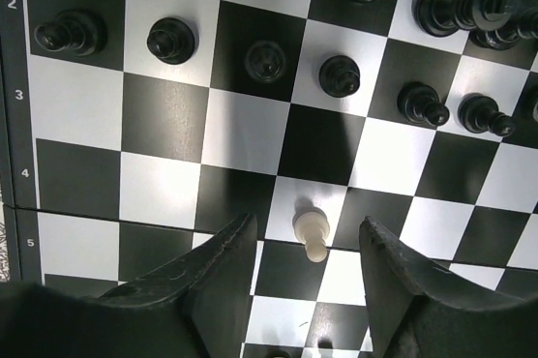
Q1. Is the board at (136, 154) located on the left relative to the gripper in this image? Write 1 for yes and 0 for no.
A1. 1

Q2. gripper to the corner pawn at (75, 33): go left or go right?
A2. left

Q3. Please report the distance between the lens and the board at (136, 154). A rough figure will do. Write numbers in words.
A3. one hundred fifty-one millimetres

